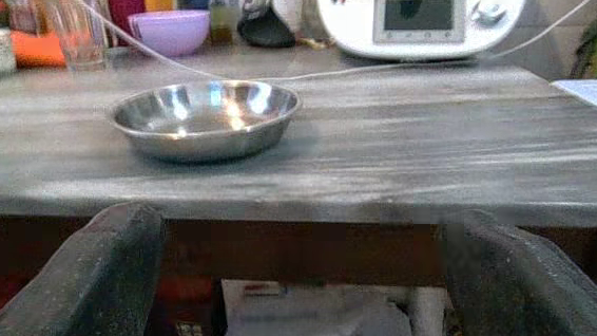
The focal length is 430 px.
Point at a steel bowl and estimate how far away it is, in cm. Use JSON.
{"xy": [206, 118], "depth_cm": 38.6}
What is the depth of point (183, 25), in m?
0.695
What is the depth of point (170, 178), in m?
0.302
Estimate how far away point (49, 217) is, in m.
0.297
